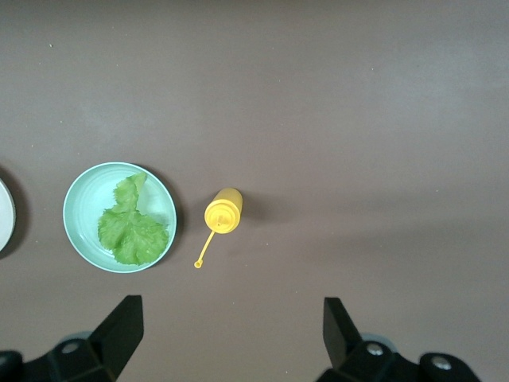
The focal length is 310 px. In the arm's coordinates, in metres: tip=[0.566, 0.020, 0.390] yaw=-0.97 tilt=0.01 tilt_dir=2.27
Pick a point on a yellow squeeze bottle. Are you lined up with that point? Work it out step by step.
Yellow squeeze bottle: pixel (223, 211)
Where the gripper would land: (251, 199)
Offset right in the image ≈ -0.033 m
Offset up in the image ≈ 0.006 m (as if seen from straight overhead; perspective puts the point's pixel below the landing spot)
Image right, in the arm's axes = (cos(yaw), sin(yaw)) = (cos(-0.97), sin(-0.97)) = (0.565, -0.825)
Image up, in the arm's axes = (-sin(yaw), cos(yaw)) = (0.825, 0.565)
Move = offset right × image right + offset up × image up = -0.033 × (0.565, -0.825) + 0.006 × (0.825, 0.565) = (-0.014, 0.031) m
New position = tip + move = (0.566, 0.020) + (-0.014, 0.031) = (0.552, 0.051) m
Distance to move = √((-0.014)² + 0.031²) = 0.034 m
Lined up (within 0.02 m)? 0.034 ≥ 0.02, so no
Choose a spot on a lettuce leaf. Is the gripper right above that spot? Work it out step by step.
Lettuce leaf: pixel (137, 239)
Where the gripper would land: (251, 199)
Offset right in the image ≈ -0.206 m
Offset up in the image ≈ -0.066 m
Image right, in the arm's axes = (cos(yaw), sin(yaw)) = (cos(-0.97), sin(-0.97)) = (0.565, -0.825)
Image up, in the arm's axes = (-sin(yaw), cos(yaw)) = (0.825, 0.565)
Move = offset right × image right + offset up × image up = -0.206 × (0.565, -0.825) + (-0.066) × (0.825, 0.565) = (-0.171, 0.133) m
New position = tip + move = (0.566, 0.020) + (-0.171, 0.133) = (0.395, 0.153) m
Distance to move = √((-0.171)² + 0.133²) = 0.217 m
Lined up (within 0.02 m)? 0.217 ≥ 0.02, so no
